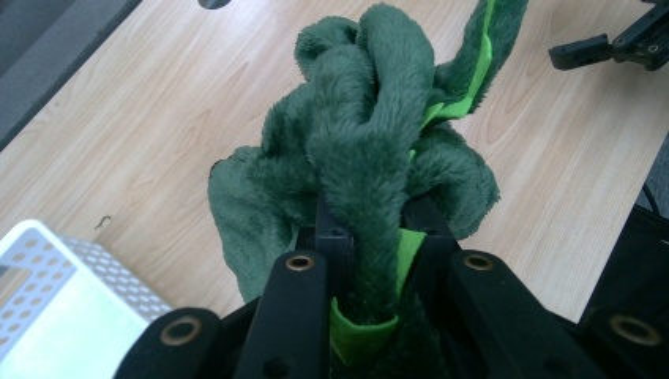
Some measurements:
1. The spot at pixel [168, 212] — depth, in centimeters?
35.1 centimetres
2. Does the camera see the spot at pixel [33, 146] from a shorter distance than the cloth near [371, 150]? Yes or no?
no
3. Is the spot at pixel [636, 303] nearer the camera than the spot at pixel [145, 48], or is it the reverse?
the spot at pixel [636, 303]
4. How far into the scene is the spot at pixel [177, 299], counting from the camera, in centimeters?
32.3 centimetres
